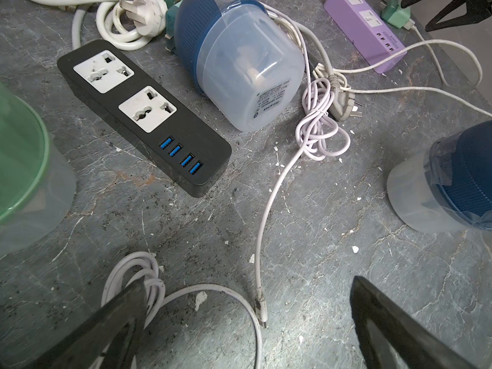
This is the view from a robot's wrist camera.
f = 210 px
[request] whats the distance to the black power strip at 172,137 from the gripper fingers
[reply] about 0.129 m
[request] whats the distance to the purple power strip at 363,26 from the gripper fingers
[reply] about 0.407 m
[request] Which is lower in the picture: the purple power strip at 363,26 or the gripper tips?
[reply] the gripper tips
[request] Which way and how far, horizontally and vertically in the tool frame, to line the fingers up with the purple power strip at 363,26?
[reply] right: 0.184 m and up: 0.140 m
